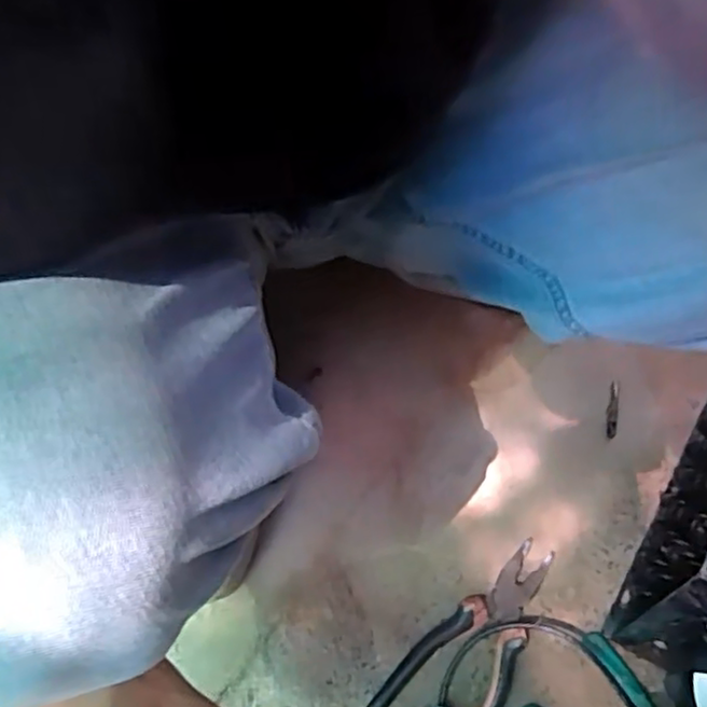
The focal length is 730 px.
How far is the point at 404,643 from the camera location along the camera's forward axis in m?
0.564

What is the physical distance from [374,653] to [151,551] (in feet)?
1.349

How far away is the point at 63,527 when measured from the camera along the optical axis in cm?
19.2

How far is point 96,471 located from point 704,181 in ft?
0.914

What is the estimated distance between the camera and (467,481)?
0.620m

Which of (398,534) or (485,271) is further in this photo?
(398,534)

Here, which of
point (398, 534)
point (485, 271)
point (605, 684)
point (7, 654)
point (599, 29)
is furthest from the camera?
point (398, 534)

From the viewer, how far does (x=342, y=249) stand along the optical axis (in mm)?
508

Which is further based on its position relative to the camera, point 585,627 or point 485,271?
point 585,627

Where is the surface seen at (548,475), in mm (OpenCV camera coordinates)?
(172, 108, 618)

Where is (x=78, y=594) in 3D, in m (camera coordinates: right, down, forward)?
(-0.072, 0.065, 0.196)

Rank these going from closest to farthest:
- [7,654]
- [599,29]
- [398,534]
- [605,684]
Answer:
[7,654], [599,29], [605,684], [398,534]

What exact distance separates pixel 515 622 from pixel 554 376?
23.0 centimetres

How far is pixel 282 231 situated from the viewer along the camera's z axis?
1.446 ft

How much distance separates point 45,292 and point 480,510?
1.487 feet

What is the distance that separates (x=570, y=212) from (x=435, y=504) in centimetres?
31.9

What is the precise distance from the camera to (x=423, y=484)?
62.3 centimetres

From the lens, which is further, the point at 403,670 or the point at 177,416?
the point at 403,670

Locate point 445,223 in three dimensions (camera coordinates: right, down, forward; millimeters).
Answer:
(54, -69, 424)

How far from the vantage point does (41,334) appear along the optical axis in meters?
0.216

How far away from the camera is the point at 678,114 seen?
330 millimetres

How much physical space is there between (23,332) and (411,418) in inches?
18.54

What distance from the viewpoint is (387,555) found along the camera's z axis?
0.596m
